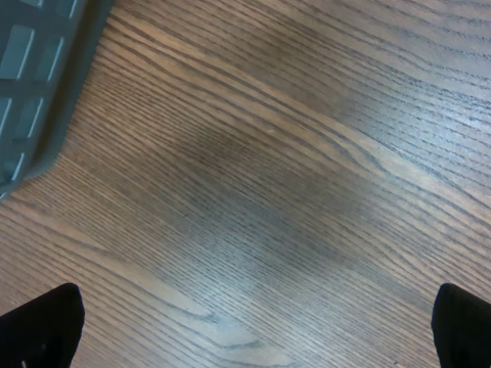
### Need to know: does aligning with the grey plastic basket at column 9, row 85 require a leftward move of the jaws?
yes

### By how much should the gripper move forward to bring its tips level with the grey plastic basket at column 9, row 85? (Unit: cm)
About 9.7 cm.

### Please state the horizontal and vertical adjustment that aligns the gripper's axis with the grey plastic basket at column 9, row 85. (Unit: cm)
Left by 12.0 cm, up by 4.5 cm.

